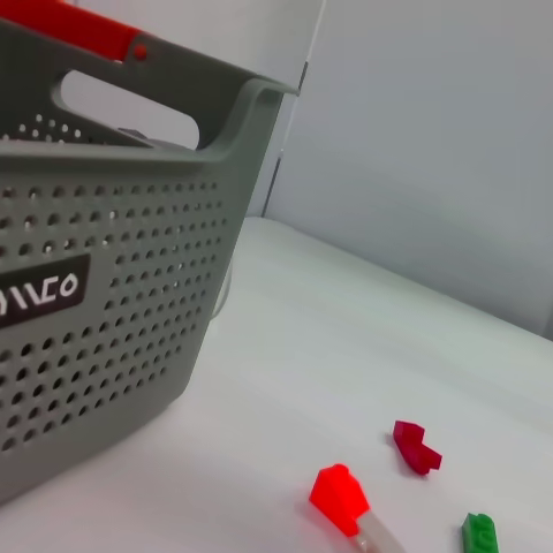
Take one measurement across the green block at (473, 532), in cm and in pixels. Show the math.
Real size ~ 1.9 cm
Opposite edges: (461, 532), (495, 532)
Size in pixels = 495 - 461 = 34 px
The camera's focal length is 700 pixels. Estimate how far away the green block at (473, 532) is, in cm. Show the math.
Depth = focal length * real size / size in pixels = 700 * 1.9 / 34 = 39.1 cm
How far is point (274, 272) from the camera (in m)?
0.732
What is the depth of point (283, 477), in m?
0.385
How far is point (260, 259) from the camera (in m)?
0.757
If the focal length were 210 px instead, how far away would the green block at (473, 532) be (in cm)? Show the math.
Depth = focal length * real size / size in pixels = 210 * 1.9 / 34 = 11.7 cm
